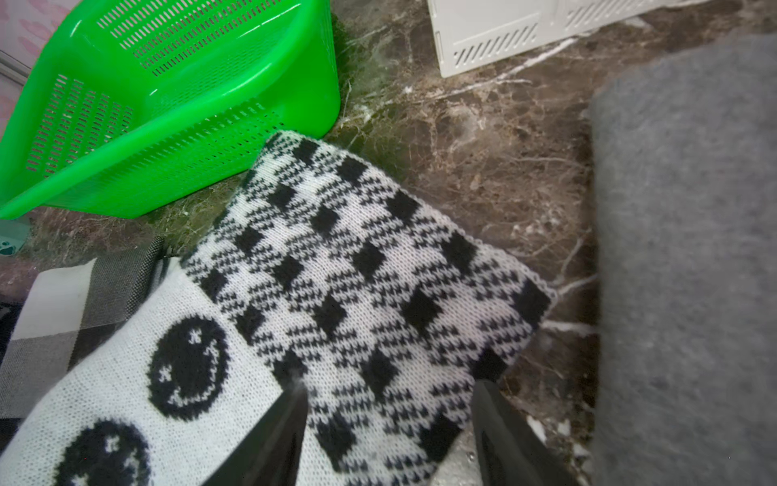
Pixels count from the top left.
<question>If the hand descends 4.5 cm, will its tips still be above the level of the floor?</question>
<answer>yes</answer>
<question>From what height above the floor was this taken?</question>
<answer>It's 19.2 cm up.</answer>
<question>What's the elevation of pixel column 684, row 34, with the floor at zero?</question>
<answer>Its height is 0.0 cm.</answer>
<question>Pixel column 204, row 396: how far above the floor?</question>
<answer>It's 4.7 cm up.</answer>
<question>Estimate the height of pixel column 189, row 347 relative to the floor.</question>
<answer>Its height is 5.0 cm.</answer>
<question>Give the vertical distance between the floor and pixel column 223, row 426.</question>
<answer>Its height is 4.5 cm.</answer>
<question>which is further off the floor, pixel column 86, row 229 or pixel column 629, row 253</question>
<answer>It's pixel column 629, row 253.</answer>
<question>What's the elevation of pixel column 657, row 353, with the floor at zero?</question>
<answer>Its height is 3.7 cm.</answer>
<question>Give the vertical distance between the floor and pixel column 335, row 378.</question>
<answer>It's 4.3 cm up.</answer>
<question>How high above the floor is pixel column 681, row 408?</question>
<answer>It's 3.7 cm up.</answer>
